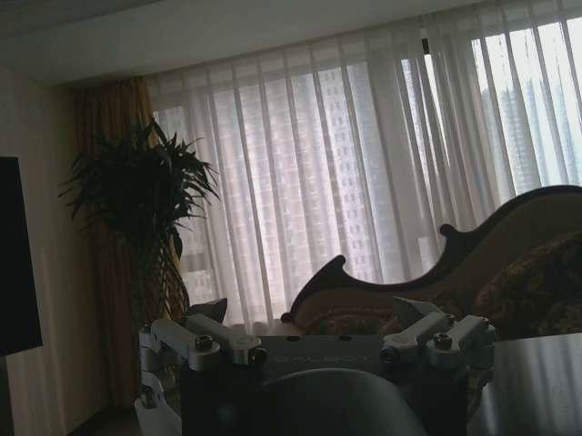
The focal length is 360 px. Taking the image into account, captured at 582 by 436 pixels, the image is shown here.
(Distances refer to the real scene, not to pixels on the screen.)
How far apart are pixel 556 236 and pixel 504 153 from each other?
97.3 cm

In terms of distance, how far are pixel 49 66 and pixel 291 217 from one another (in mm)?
1697

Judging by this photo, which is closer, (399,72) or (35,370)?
(35,370)

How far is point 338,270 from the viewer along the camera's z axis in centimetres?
180.7

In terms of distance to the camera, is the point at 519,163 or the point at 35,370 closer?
the point at 35,370

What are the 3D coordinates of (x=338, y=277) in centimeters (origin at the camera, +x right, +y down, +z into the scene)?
(23.6, 28.1, 180.4)

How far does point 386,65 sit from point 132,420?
281.6cm

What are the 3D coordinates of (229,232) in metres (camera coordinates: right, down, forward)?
(-0.431, 0.071, 2.485)

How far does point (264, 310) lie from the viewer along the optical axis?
243.0 cm

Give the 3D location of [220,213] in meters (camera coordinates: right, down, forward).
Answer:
(-0.497, -0.055, 2.497)

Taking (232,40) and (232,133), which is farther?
(232,133)

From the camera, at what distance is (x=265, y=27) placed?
205.9 cm

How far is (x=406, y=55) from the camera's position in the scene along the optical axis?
236.4 centimetres

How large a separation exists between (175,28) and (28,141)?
108.1cm

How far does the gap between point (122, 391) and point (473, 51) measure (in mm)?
3228

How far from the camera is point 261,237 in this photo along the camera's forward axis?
8.028 feet

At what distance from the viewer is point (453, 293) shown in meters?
1.560

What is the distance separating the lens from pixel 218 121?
2515 millimetres

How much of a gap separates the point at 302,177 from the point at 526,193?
1.289 meters

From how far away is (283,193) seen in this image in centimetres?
243.9

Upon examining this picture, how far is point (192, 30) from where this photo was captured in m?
1.947
